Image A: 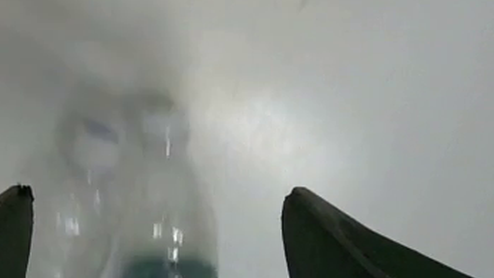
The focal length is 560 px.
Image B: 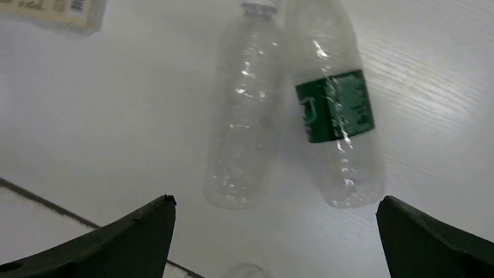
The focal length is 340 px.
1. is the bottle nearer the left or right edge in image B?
right
